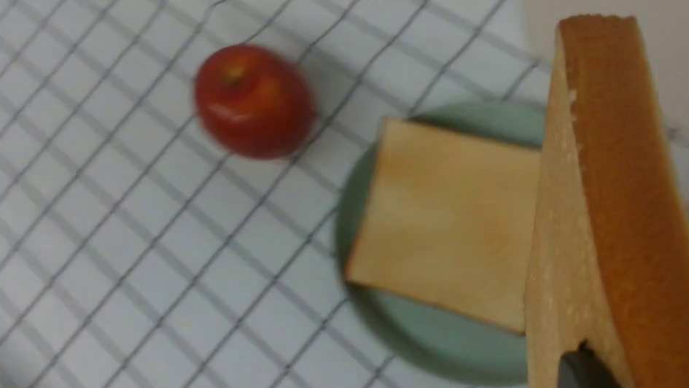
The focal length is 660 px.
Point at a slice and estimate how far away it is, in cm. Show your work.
Position in the image: (441, 248)
Endpoints: (433, 304), (476, 138)
Apparent size = sqrt((476 - 433)^2 + (304 - 138)^2) = 171 px
True size: about 9.9 cm
Distance = focal length * true size / apparent size = 660 * 9.9 / 171 = 38.2 cm
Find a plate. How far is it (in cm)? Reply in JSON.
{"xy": [467, 352], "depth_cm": 38.7}
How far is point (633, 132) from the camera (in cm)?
10.4
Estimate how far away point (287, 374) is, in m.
0.43
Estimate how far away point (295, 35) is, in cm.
50.0
